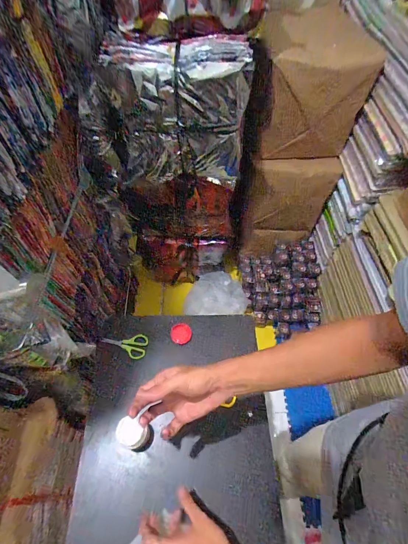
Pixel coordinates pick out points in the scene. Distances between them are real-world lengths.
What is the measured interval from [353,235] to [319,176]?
10.89 inches

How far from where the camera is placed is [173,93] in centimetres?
72.5

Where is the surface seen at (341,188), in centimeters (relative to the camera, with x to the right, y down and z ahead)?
(57.4, -34.8, 119.2)

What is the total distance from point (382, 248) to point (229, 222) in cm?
60.8

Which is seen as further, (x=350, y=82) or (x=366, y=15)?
(x=350, y=82)

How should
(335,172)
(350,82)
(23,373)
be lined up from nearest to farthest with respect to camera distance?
(23,373) → (350,82) → (335,172)

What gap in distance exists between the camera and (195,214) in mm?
1210

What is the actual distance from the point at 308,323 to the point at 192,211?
806mm

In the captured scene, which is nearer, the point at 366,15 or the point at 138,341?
the point at 138,341

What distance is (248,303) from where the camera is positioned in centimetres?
146.4

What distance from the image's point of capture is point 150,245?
135.3 cm

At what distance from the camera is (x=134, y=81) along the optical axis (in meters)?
0.713

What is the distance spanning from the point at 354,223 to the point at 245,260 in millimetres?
535

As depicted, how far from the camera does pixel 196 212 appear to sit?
1.201 meters

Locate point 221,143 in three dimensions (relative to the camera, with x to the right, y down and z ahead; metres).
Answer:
(0.054, -0.393, 0.874)

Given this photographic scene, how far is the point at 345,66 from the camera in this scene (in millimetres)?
939

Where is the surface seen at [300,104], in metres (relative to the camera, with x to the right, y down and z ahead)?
(0.345, -0.600, 1.022)

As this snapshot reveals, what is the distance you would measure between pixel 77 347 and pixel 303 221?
1.113 metres

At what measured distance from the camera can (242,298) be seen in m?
1.457

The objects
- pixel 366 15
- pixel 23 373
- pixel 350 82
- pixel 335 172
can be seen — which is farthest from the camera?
pixel 335 172

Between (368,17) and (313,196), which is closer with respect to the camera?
(368,17)

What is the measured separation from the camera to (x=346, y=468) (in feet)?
1.326

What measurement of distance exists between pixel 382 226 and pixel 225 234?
2.078 ft
